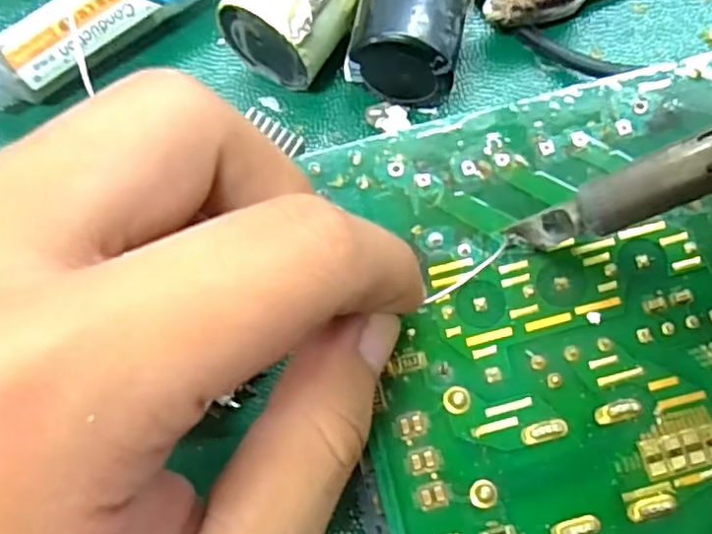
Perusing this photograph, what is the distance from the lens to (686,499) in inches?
4.55

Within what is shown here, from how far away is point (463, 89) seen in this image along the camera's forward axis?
7.71 inches

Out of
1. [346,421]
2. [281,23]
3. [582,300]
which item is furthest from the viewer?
[281,23]

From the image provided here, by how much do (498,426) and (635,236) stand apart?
5.3cm

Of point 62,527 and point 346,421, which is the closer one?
point 62,527

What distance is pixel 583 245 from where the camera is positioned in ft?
0.45

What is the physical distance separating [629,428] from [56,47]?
0.586 ft

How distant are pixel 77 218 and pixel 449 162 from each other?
0.09 metres

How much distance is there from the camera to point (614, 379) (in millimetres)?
126

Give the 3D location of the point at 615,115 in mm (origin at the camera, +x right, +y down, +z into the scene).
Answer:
(61, -35, 148)

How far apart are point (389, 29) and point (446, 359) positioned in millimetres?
90

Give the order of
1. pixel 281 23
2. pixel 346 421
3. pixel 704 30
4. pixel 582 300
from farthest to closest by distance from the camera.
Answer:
pixel 704 30
pixel 281 23
pixel 582 300
pixel 346 421

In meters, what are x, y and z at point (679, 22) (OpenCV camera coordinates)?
(0.101, -0.076, 0.197)

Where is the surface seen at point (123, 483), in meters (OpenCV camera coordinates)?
(-0.027, 0.025, 0.073)

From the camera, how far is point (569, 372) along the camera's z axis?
128 mm

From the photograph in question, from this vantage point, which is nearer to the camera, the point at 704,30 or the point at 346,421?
the point at 346,421

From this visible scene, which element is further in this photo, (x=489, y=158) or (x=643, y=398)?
(x=489, y=158)

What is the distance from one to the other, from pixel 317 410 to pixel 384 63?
0.361 feet

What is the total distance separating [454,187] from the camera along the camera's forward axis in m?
0.15

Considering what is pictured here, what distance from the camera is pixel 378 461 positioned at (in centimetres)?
12.7

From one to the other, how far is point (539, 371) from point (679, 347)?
0.03 metres

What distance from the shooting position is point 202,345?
0.07m

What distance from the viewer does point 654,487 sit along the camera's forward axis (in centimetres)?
11.7
